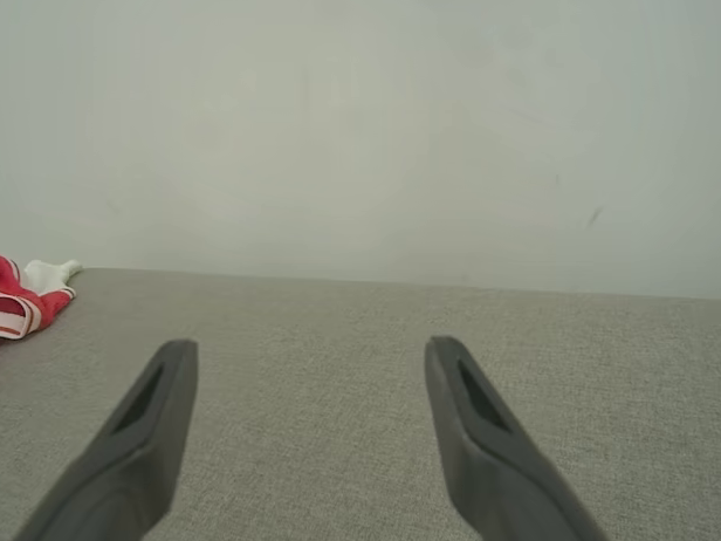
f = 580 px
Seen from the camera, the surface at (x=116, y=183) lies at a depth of 67.3 cm.
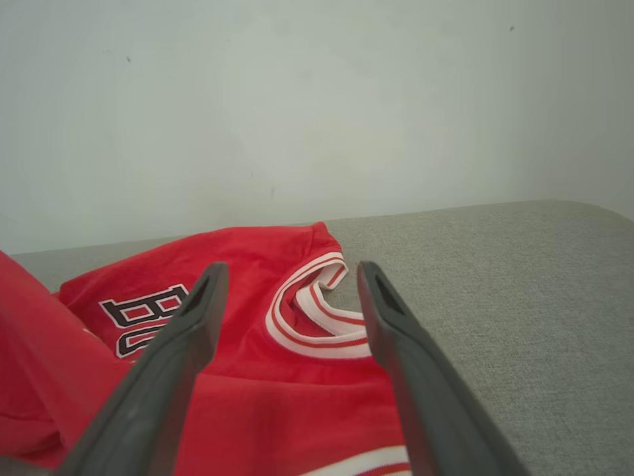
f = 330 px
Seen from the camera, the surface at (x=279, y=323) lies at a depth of 21.4 cm.
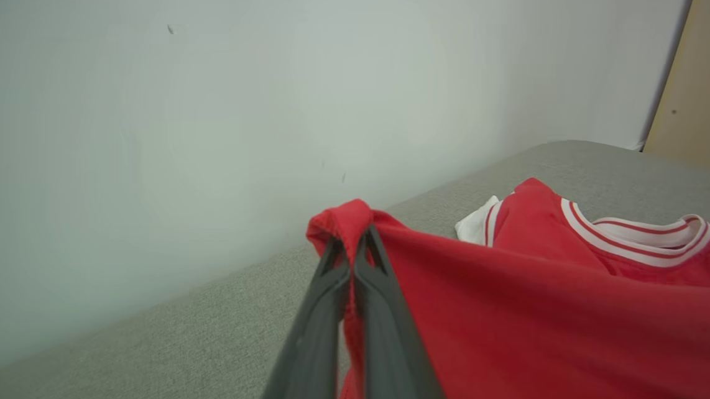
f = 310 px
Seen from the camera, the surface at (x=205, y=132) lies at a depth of 37.0 cm.
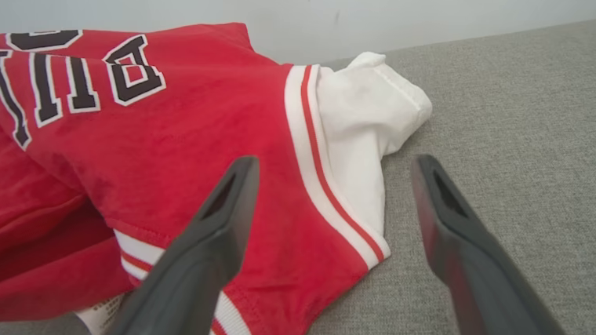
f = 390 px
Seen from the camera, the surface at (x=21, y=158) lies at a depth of 19.6 cm.
